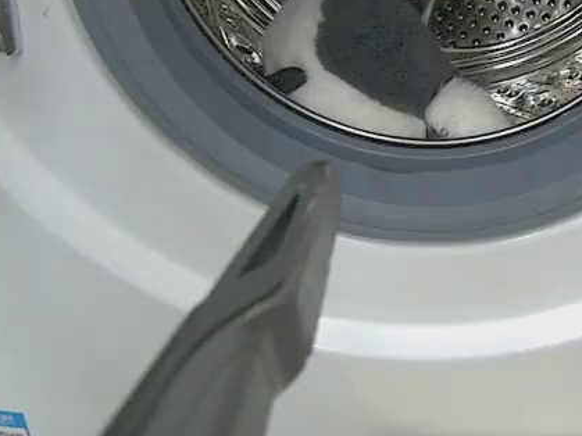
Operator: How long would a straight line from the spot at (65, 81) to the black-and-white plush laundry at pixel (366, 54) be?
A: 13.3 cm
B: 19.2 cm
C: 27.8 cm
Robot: B
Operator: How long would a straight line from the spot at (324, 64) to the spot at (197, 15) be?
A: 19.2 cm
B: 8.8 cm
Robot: B
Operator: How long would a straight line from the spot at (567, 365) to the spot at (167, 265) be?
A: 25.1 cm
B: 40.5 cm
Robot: A
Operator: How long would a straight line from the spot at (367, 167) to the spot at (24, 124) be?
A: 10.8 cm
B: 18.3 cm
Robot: B
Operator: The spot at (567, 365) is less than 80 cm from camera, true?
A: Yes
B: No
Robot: A
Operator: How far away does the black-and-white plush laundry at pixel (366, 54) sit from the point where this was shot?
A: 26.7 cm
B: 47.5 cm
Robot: B
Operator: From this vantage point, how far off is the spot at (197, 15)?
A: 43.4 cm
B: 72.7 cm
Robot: A
